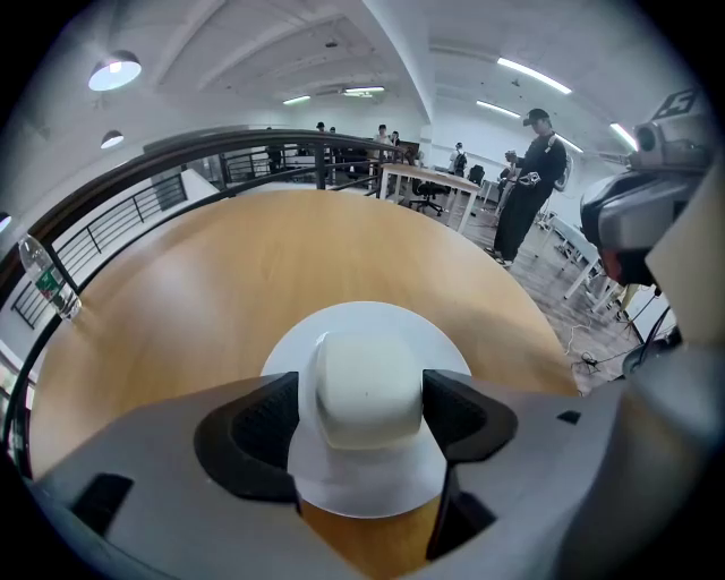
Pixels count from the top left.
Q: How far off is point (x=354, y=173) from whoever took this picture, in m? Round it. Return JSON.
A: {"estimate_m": 3.17}
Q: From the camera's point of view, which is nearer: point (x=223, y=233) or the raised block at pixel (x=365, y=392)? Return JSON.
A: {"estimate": "raised block at pixel (x=365, y=392)"}
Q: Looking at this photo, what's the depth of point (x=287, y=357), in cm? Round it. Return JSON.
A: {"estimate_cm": 11}
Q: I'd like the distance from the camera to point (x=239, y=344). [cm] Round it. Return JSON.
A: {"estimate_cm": 12}
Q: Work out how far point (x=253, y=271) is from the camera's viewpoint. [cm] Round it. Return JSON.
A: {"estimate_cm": 19}
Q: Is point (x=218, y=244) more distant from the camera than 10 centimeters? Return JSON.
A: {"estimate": true}
